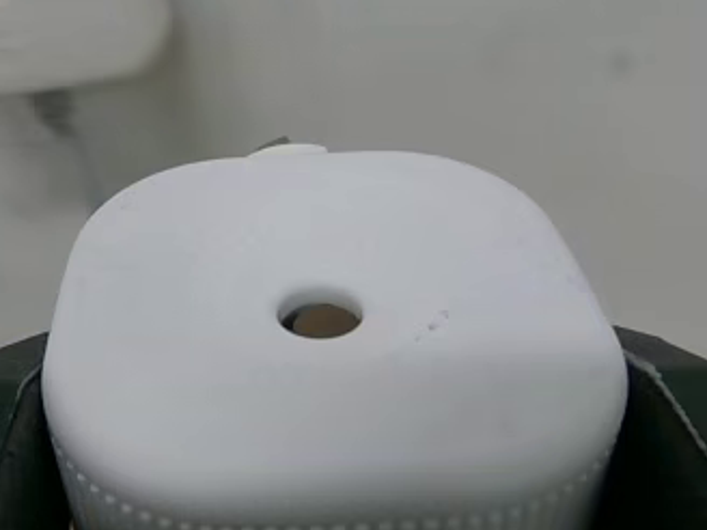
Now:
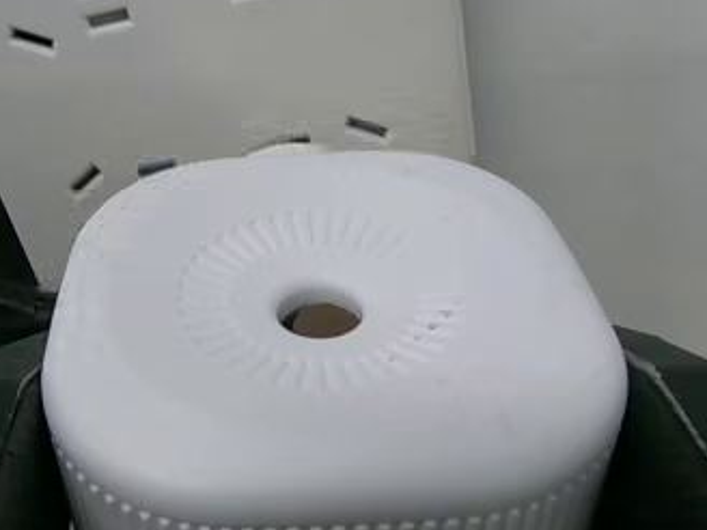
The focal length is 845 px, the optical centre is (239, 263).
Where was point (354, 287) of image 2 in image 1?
moved
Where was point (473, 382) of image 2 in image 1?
moved
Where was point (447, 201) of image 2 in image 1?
moved
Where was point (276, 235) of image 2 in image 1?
moved
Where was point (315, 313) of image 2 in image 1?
moved
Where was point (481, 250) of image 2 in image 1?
moved
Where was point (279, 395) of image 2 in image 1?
moved
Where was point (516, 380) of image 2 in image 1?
moved
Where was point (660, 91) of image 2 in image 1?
out of view
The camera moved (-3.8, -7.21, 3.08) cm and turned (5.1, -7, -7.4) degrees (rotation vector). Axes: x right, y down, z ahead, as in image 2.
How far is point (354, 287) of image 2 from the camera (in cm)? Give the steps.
Same point in image 1: it moved, so can't triangulate
Depth ~ 8.7 cm
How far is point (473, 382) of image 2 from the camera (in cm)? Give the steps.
Same point in image 1: it moved, so can't triangulate
Depth ~ 7.3 cm
